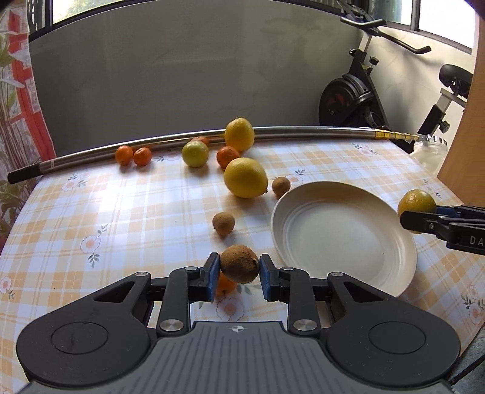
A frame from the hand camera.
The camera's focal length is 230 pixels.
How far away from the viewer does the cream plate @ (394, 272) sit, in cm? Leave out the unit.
21.8
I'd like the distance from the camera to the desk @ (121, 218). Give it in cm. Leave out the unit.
28.9
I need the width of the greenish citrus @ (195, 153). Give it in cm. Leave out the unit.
4.6
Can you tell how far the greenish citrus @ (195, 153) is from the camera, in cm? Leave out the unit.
36.4
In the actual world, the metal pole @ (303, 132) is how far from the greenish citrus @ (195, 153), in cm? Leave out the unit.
26.1
